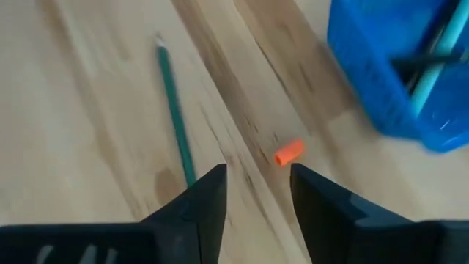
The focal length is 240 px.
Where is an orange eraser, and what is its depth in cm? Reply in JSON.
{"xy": [289, 152], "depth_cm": 17.0}
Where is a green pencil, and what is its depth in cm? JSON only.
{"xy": [174, 110], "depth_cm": 18.0}
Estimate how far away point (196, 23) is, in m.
0.19
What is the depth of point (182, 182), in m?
0.17
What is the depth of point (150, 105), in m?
0.18
